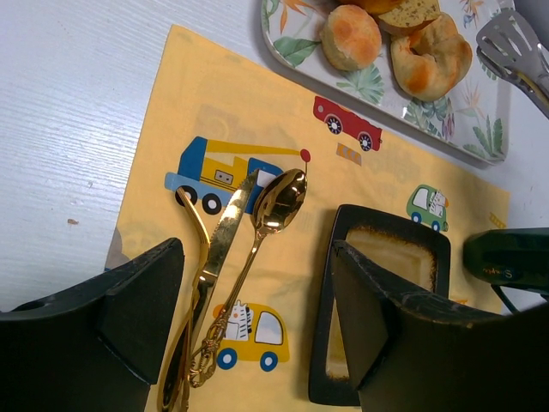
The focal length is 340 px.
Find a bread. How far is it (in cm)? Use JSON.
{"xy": [349, 34], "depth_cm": 33.2}
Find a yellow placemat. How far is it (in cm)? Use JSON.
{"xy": [212, 98], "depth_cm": 29.6}
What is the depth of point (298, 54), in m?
0.344
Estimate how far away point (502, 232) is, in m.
0.446
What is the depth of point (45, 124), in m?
0.234
